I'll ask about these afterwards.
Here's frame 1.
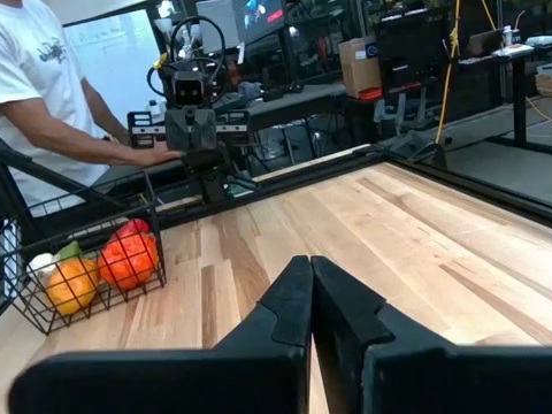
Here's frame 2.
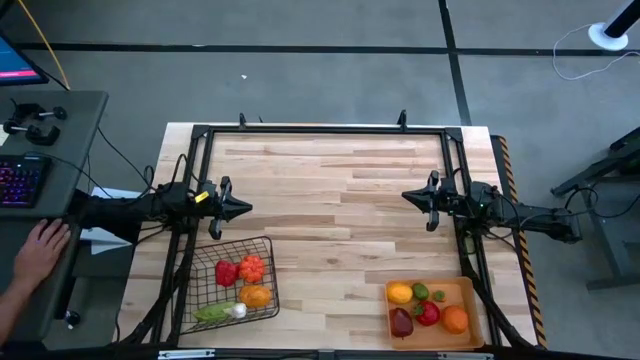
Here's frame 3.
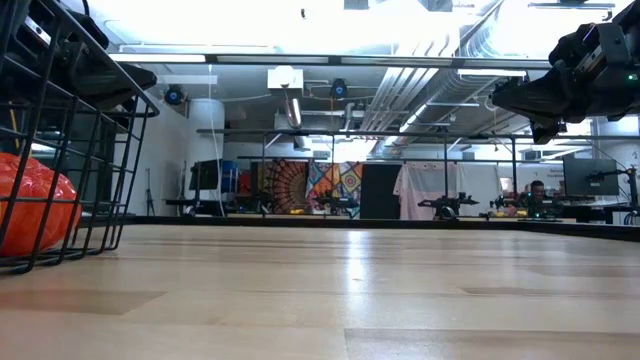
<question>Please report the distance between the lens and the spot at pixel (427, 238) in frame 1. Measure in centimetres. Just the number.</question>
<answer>46.7</answer>
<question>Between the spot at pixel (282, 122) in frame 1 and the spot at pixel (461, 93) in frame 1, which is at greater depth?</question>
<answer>spot at pixel (461, 93) in frame 1</answer>
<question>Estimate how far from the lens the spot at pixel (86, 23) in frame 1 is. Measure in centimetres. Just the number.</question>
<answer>295.0</answer>
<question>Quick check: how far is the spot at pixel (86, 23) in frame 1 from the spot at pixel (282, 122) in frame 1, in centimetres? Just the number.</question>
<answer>270.0</answer>
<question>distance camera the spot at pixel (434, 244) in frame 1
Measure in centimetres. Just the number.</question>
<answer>44.9</answer>
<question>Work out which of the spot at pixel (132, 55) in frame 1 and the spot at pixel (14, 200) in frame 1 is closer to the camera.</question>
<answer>spot at pixel (14, 200) in frame 1</answer>
